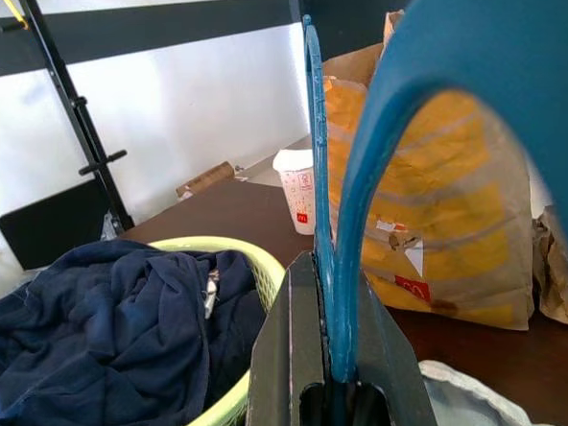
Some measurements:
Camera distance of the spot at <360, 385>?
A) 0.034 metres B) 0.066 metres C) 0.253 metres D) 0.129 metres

B)

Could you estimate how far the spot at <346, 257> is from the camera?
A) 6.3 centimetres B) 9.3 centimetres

A)

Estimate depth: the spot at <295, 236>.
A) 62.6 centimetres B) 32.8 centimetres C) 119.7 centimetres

A)

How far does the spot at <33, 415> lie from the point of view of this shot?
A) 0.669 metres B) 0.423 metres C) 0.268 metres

C)

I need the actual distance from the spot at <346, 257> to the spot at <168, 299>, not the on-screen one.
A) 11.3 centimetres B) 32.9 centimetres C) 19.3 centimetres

B)

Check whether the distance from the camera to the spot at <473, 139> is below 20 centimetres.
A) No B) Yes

A)

